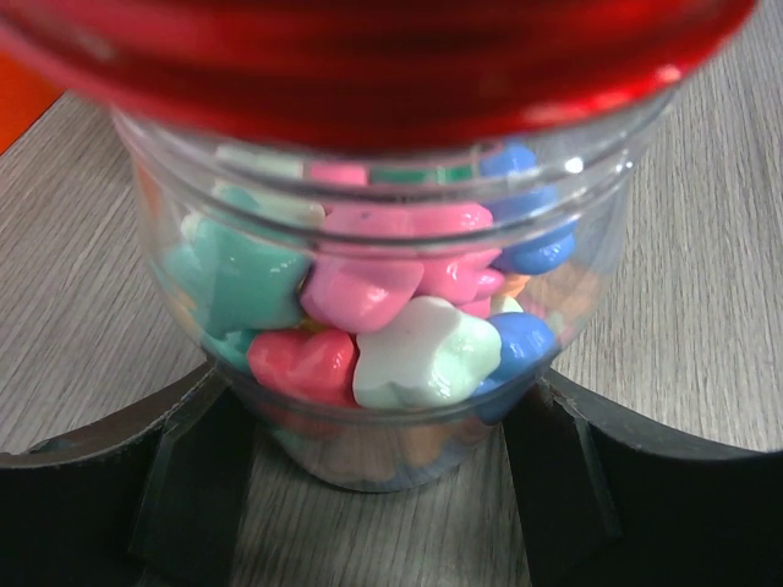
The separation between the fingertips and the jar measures 7.9cm.
